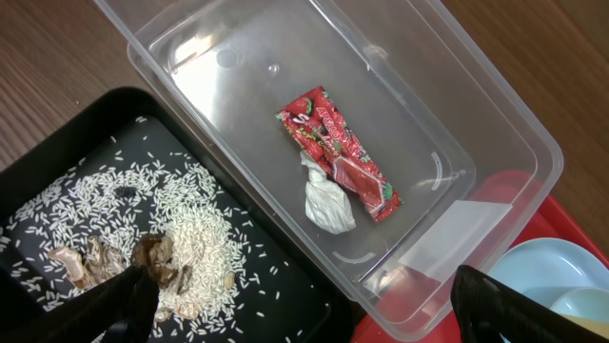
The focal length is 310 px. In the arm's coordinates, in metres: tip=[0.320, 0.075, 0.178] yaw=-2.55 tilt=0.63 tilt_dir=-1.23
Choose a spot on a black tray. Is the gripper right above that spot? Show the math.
Black tray: at (316, 304)
Where the gripper would land: (266, 239)
Offset right in the image ≈ 0.047 m
Offset up in the image ≈ -0.058 m
Image right, in the arm's axes = (cos(yaw), sin(yaw)) = (cos(-2.55), sin(-2.55)) = (-0.830, -0.558)
Image up, in the arm's axes = (-sin(yaw), cos(yaw)) = (0.558, -0.830)
Move = offset right × image right + offset up × image up = 0.047 × (-0.830, -0.558) + (-0.058) × (0.558, -0.830) = (-0.071, 0.022) m
New position = tip + move = (0.320, 0.075) + (-0.071, 0.022) = (0.249, 0.097) m
Length of the move = √((-0.071)² + 0.022²) = 0.074 m
Lined up (within 0.02 m)? 0.074 ≥ 0.02, so no
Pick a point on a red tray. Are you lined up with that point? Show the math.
Red tray: at (550, 224)
Where the gripper would land: (266, 239)
Offset right in the image ≈ 0.311 m
Offset up in the image ≈ 0.016 m
Image right, in the arm's axes = (cos(yaw), sin(yaw)) = (cos(-2.55), sin(-2.55)) = (-0.830, -0.558)
Image up, in the arm's axes = (-sin(yaw), cos(yaw)) = (0.558, -0.830)
Move = offset right × image right + offset up × image up = 0.311 × (-0.830, -0.558) + 0.016 × (0.558, -0.830) = (-0.249, -0.187) m
New position = tip + move = (0.320, 0.075) + (-0.249, -0.187) = (0.071, -0.112) m
Length of the move = √((-0.249)² + (-0.187)²) = 0.311 m
Lined up (within 0.02 m)? 0.311 ≥ 0.02, so no
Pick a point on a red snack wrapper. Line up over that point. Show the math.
Red snack wrapper: at (311, 119)
Where the gripper would land: (266, 239)
Offset right in the image ≈ 0.036 m
Offset up in the image ≈ 0.109 m
Image right, in the arm's axes = (cos(yaw), sin(yaw)) = (cos(-2.55), sin(-2.55)) = (-0.830, -0.558)
Image up, in the arm's axes = (-sin(yaw), cos(yaw)) = (0.558, -0.830)
Move = offset right × image right + offset up × image up = 0.036 × (-0.830, -0.558) + 0.109 × (0.558, -0.830) = (0.031, -0.111) m
New position = tip + move = (0.320, 0.075) + (0.031, -0.111) = (0.351, -0.036) m
Length of the move = √(0.031² + (-0.111)²) = 0.115 m
Lined up before moving (within 0.02 m)? 0.115 ≥ 0.02, so no
